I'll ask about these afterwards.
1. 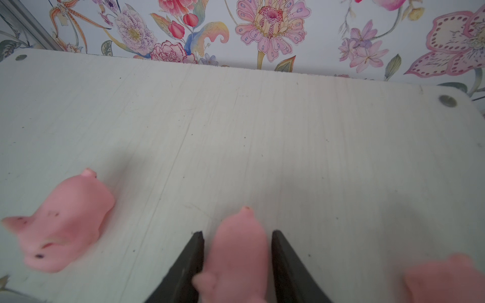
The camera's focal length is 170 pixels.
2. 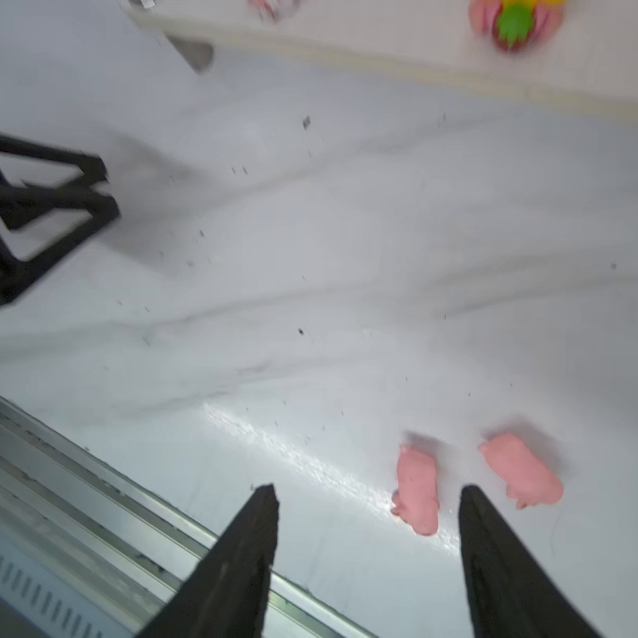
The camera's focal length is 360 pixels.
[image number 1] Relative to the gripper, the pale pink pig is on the left.
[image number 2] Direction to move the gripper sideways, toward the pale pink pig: right.
